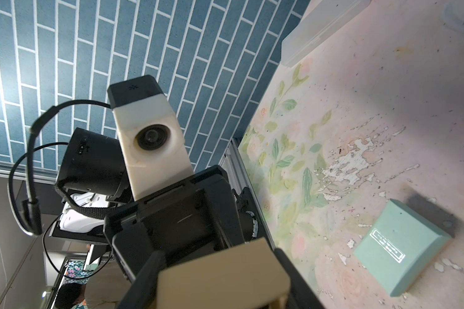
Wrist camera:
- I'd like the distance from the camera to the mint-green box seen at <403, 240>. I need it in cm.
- around 21.4cm
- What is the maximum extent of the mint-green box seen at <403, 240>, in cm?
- around 7.9cm
